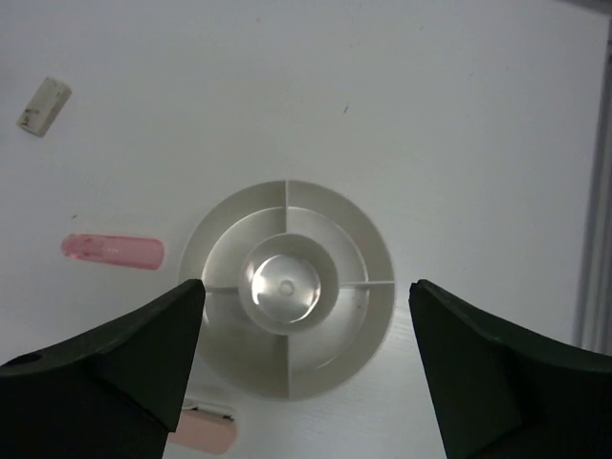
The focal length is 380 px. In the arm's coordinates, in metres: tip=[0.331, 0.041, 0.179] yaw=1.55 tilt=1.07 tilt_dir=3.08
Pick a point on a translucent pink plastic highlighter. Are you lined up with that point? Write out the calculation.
Translucent pink plastic highlighter: pixel (124, 251)
Where the gripper would land if lowered vertically: (297, 298)
Gap right in the picture ~ -0.148 m
Gap up in the picture ~ 0.046 m
Picture right, in the arm's axes = (cos(yaw), sin(yaw)) = (cos(1.55), sin(1.55)) = (0.021, 1.000)
Picture up, in the arm's axes = (-sin(yaw), cos(yaw)) = (-1.000, 0.021)
Move = gap right * picture right + gap up * picture up = -0.148 * (0.021, 1.000) + 0.046 * (-1.000, 0.021) = (-0.049, -0.147) m
Goal = tip + move = (0.331, 0.041) + (-0.049, -0.147) = (0.282, -0.106) m
Length of the move = sqrt((-0.049)**2 + (-0.147)**2) = 0.155 m
Lined up (within 0.02 m)? 0.155 >= 0.02, so no
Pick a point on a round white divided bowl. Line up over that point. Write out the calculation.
Round white divided bowl: pixel (292, 263)
Where the gripper would land if lowered vertically: (297, 298)
Gap right in the picture ~ -0.003 m
Gap up in the picture ~ 0.022 m
Picture right, in the arm's axes = (cos(yaw), sin(yaw)) = (cos(1.55), sin(1.55)) = (0.021, 1.000)
Picture up, in the arm's axes = (-sin(yaw), cos(yaw)) = (-1.000, 0.021)
Move = gap right * picture right + gap up * picture up = -0.003 * (0.021, 1.000) + 0.022 * (-1.000, 0.021) = (-0.022, -0.003) m
Goal = tip + move = (0.331, 0.041) + (-0.022, -0.003) = (0.309, 0.038) m
Length of the move = sqrt((-0.022)**2 + (-0.003)**2) = 0.022 m
Lined up already (within 0.02 m)? 0.022 >= 0.02, so no
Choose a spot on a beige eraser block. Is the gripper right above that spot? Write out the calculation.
Beige eraser block: pixel (54, 93)
Where the gripper would land if lowered vertically: (297, 298)
Gap right in the picture ~ -0.224 m
Gap up in the picture ~ 0.194 m
Picture right, in the arm's axes = (cos(yaw), sin(yaw)) = (cos(1.55), sin(1.55)) = (0.021, 1.000)
Picture up, in the arm's axes = (-sin(yaw), cos(yaw)) = (-1.000, 0.021)
Move = gap right * picture right + gap up * picture up = -0.224 * (0.021, 1.000) + 0.194 * (-1.000, 0.021) = (-0.199, -0.220) m
Goal = tip + move = (0.331, 0.041) + (-0.199, -0.220) = (0.132, -0.179) m
Length of the move = sqrt((-0.199)**2 + (-0.220)**2) = 0.297 m
Lined up (within 0.02 m)? 0.297 >= 0.02, so no
